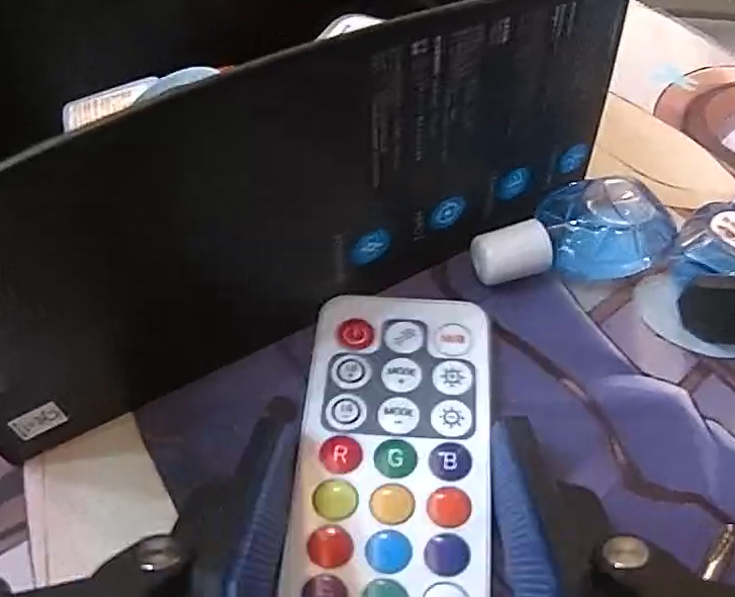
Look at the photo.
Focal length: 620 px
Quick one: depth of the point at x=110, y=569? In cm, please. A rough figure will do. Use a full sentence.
Relative to the camera, the point at x=110, y=569 sits at a depth of 7 centimetres.
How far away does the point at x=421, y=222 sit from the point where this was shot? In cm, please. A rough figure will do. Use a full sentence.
The camera sees the point at x=421, y=222 at a depth of 15 centimetres.
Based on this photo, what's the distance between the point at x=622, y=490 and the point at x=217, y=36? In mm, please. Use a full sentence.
In the real scene, the point at x=622, y=490 and the point at x=217, y=36 are separated by 189 millimetres, point to point.
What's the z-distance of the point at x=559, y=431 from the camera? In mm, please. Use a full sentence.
The distance from the camera to the point at x=559, y=431 is 133 millimetres.
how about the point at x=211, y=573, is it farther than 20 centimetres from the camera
nope
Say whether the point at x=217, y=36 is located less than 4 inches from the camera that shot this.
nope
